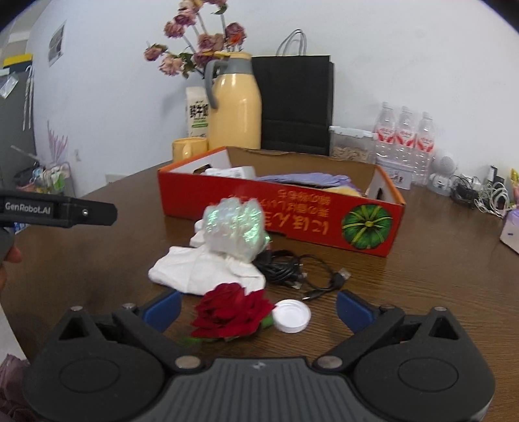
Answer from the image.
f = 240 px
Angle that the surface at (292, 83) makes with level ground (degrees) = 88
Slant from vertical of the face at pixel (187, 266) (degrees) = 84
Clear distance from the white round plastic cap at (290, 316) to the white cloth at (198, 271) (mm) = 21
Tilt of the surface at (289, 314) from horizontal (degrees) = 4
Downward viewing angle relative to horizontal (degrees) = 24
